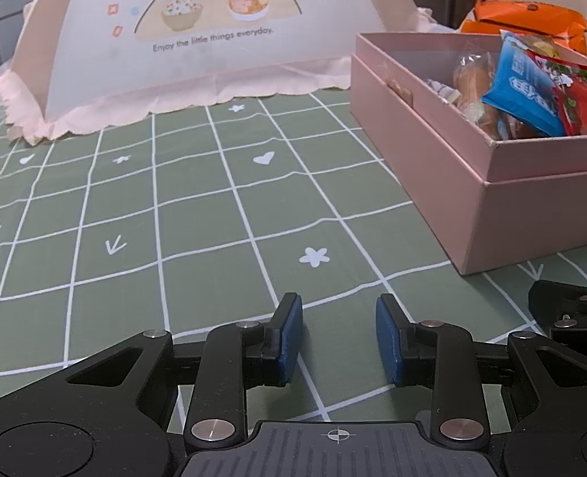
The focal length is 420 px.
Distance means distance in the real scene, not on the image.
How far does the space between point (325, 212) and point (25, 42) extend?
66.0cm

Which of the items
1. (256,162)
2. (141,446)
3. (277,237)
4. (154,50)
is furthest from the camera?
(154,50)

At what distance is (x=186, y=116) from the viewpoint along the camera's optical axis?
1.125 feet

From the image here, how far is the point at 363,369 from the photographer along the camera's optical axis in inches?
5.95

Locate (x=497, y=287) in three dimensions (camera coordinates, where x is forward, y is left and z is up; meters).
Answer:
(0.176, -0.092, -0.024)

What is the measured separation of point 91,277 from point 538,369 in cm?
19.6

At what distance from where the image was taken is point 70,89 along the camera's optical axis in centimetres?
35.2

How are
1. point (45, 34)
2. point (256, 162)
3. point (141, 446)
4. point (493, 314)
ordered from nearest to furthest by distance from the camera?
point (141, 446)
point (493, 314)
point (256, 162)
point (45, 34)

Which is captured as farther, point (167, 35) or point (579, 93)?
point (167, 35)

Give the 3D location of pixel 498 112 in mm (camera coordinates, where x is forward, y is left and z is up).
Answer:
(192, -105, 64)

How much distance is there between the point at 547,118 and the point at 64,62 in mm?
412

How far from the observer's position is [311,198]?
0.238 m

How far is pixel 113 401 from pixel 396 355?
0.225 ft

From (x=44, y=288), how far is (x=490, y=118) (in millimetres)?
246

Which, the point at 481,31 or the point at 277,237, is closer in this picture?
the point at 277,237

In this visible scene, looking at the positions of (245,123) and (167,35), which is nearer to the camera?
(245,123)

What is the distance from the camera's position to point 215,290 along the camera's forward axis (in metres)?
0.187

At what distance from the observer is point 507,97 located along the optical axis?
0.633 ft

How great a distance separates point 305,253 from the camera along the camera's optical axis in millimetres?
204

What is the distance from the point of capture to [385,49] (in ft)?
0.969

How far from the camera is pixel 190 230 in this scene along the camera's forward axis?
8.75 inches

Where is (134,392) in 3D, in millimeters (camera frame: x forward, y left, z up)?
(72, 30, -29)

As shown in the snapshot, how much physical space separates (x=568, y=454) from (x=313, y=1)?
43.1cm
